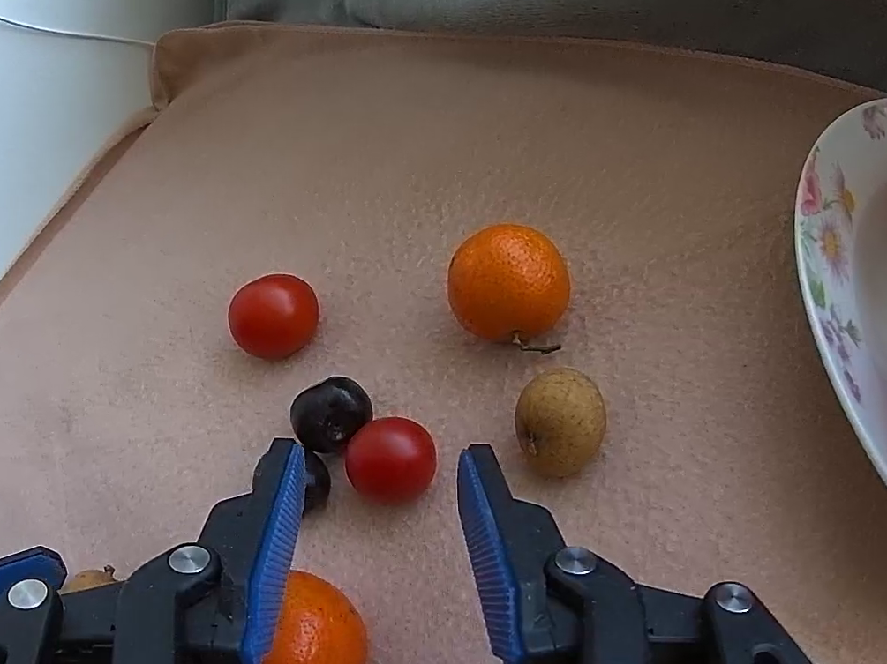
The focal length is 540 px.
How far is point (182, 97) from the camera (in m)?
0.365
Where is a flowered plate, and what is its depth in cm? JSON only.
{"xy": [841, 291], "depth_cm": 11.0}
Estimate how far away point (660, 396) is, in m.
0.139
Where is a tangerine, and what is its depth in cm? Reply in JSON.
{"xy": [508, 284], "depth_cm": 14.6}
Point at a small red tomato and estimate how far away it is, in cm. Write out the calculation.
Location: (391, 458)
Edge pixels: (342, 460), (437, 460)
Size in pixels = 437 - 342 = 95 px
Physical size: about 2.6 cm
Depth = focal length * physical size / size in pixels = 540 * 2.6 / 95 = 14.8 cm
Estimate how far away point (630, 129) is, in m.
0.194
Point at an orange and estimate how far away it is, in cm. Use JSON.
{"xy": [304, 649], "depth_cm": 10.6}
